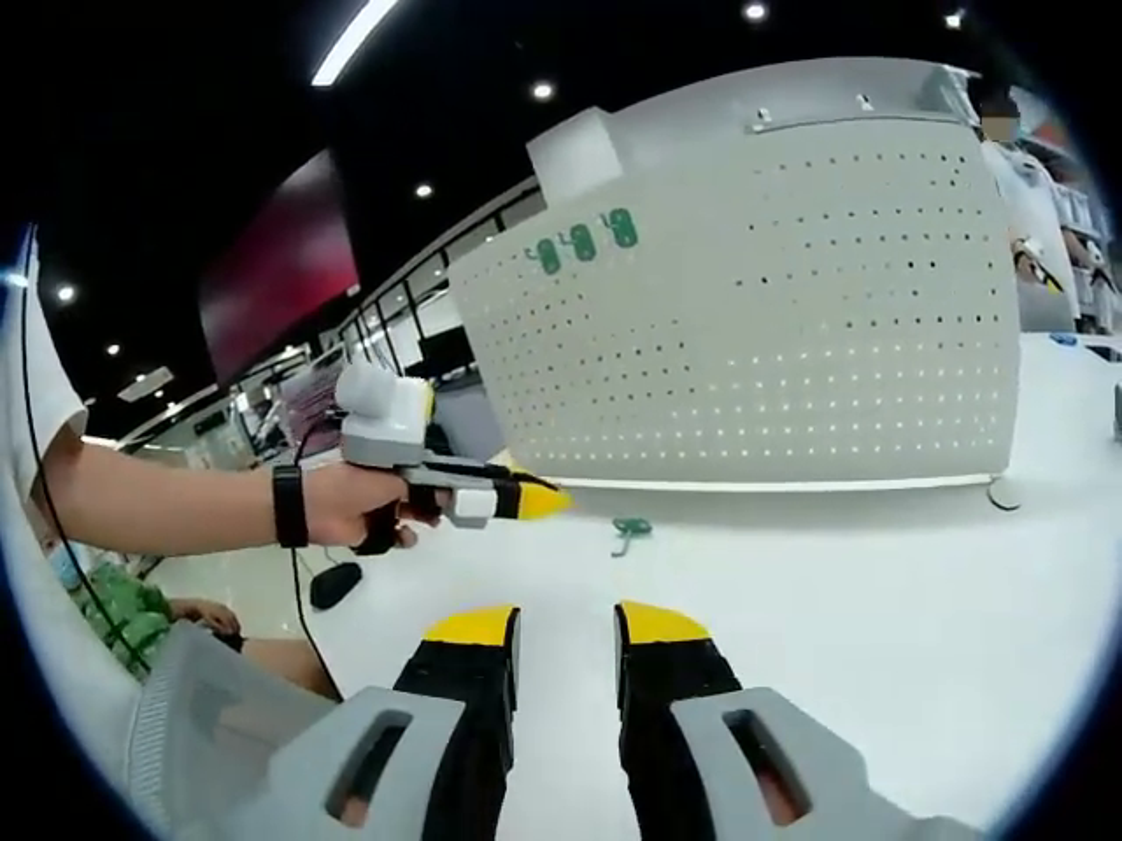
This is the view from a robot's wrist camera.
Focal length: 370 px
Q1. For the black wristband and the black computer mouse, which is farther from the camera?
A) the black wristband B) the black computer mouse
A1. B

